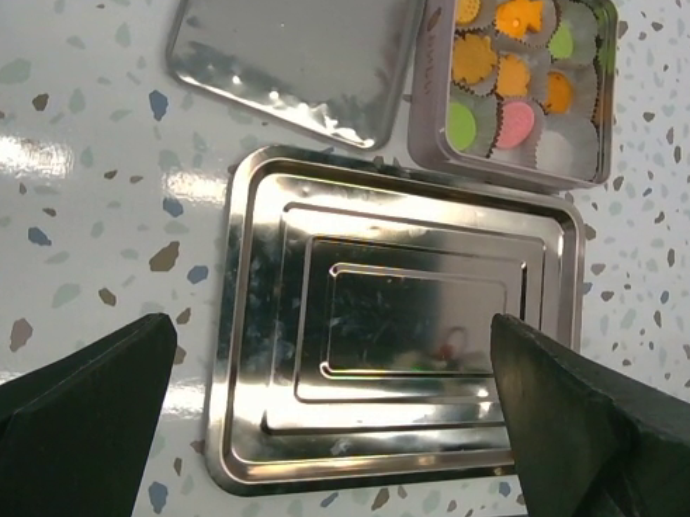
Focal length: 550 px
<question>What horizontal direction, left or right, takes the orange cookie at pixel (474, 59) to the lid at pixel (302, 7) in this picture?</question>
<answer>left</answer>
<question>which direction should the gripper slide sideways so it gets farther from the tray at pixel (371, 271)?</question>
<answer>left</answer>
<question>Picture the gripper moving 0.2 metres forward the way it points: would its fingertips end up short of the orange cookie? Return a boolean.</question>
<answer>True</answer>
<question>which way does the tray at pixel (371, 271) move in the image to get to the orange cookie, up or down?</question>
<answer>up</answer>
